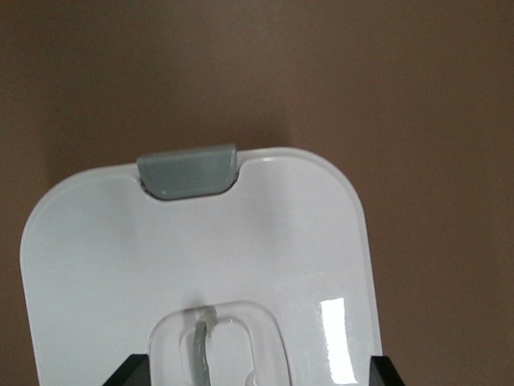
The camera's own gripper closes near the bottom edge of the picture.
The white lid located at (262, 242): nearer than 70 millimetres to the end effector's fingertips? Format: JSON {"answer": false}
